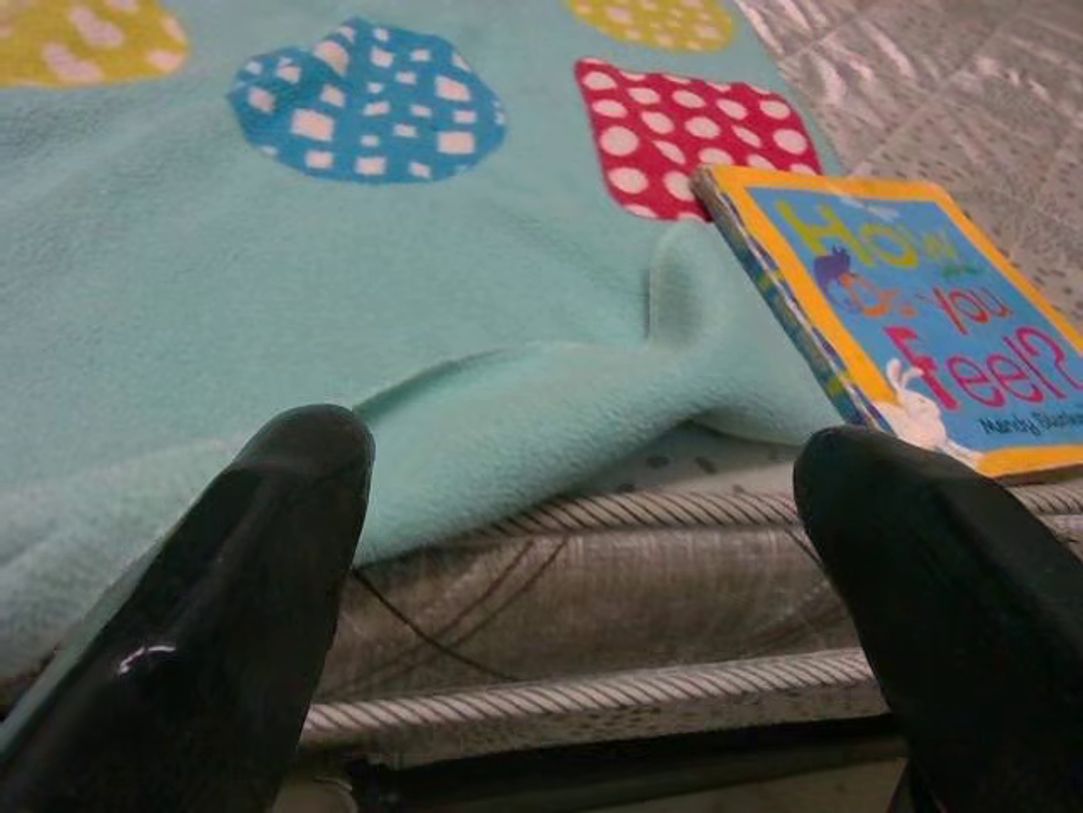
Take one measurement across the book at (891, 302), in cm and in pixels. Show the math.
Physical size ≈ 18.3 cm
Edges: (768, 172), (1050, 469)
Size in pixels = √((1050 - 768)² + (469 - 172)²) = 410 px
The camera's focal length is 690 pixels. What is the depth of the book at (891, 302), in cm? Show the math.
Depth = focal length · physical size / size in pixels = 690 · 18.3 / 410 = 30.8 cm
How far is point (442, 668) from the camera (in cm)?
20.9
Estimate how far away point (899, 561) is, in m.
0.076
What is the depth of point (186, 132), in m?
0.269
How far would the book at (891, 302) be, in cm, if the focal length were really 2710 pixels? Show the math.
Depth = focal length · physical size / size in pixels = 2710 · 18.3 / 410 = 121.0 cm
